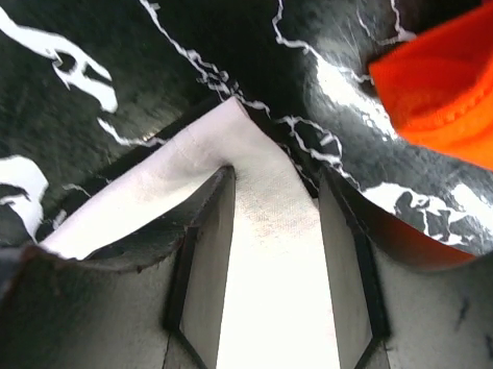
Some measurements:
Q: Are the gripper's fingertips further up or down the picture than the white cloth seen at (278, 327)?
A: up
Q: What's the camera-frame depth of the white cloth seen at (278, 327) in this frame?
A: 18.4 centimeters
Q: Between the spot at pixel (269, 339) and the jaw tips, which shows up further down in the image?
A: the spot at pixel (269, 339)
